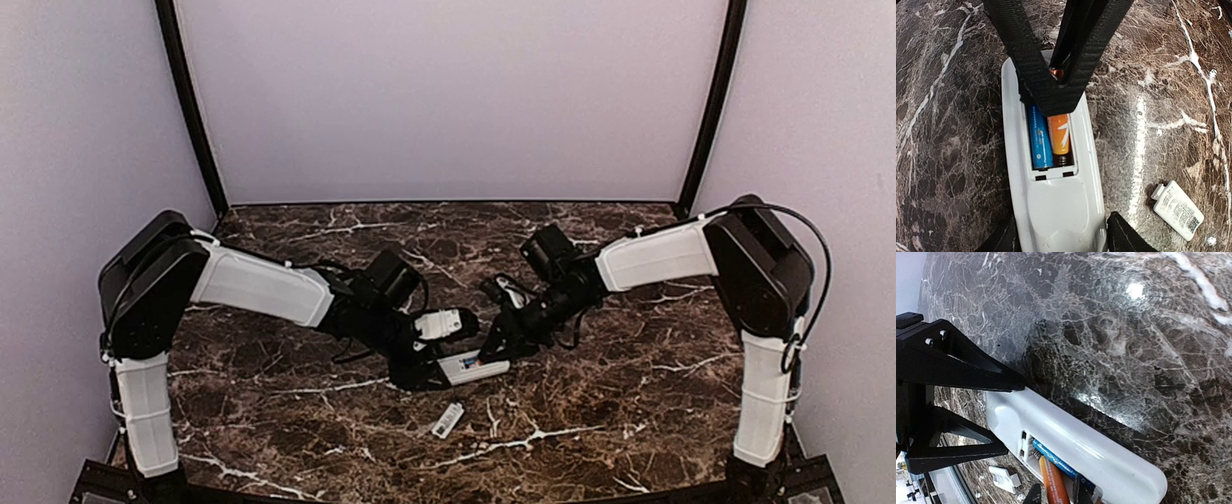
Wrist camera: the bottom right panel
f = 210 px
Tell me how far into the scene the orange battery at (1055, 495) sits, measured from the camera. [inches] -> 3.5 inches
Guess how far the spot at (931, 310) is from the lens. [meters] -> 0.330 meters
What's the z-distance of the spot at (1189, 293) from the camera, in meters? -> 0.068 meters
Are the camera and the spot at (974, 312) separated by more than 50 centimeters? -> No
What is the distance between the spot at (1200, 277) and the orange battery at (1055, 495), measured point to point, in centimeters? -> 11.3 centimeters
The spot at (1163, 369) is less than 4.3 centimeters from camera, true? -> No
